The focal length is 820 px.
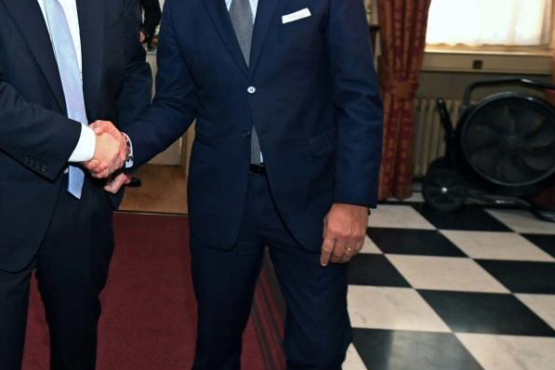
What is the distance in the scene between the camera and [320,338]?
6.51ft

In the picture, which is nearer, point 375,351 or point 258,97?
point 258,97

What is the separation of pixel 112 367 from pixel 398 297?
1503mm

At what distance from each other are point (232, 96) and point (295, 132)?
168 millimetres

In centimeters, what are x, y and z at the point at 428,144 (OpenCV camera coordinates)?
(106, -29, 609)

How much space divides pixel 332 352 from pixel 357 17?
2.58 feet

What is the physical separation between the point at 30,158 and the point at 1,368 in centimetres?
54

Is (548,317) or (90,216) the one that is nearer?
(90,216)

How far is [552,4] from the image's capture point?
6056 millimetres

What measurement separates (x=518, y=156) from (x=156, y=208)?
2222 millimetres

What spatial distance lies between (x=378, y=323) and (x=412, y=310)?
0.85 feet

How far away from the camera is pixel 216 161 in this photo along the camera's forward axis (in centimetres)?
197

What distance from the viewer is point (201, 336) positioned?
83.4 inches

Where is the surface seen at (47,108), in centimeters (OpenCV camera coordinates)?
(-52, -17, 181)

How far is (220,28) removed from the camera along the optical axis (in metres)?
1.93

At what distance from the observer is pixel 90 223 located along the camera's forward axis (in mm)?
1972

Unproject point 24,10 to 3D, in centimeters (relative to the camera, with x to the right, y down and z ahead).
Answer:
(-55, -38, 176)

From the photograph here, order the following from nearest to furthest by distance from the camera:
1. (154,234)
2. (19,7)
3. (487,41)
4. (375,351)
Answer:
(19,7) < (375,351) < (154,234) < (487,41)

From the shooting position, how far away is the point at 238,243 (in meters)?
2.01

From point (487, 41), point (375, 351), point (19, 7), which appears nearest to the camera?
point (19, 7)

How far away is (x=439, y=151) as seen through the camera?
6112 mm

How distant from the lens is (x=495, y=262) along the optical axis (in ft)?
15.0
